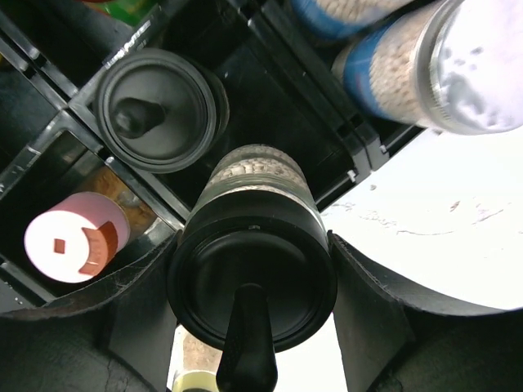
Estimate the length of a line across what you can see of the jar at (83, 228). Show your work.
Actual size ≈ 4.4 cm
Opposite edges: (60, 202), (111, 258)
Apparent size = √((111 − 60)² + (258 − 202)²) = 76 px
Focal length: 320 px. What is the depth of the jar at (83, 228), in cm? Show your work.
Depth = focal length × actual size ÷ apparent size = 320 × 4.4 ÷ 76 = 18.5 cm
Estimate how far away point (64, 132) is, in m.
0.195
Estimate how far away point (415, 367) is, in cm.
6.4
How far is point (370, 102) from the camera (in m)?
0.191
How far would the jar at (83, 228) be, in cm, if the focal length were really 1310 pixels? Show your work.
Depth = focal length × actual size ÷ apparent size = 1310 × 4.4 ÷ 76 = 75.8 cm
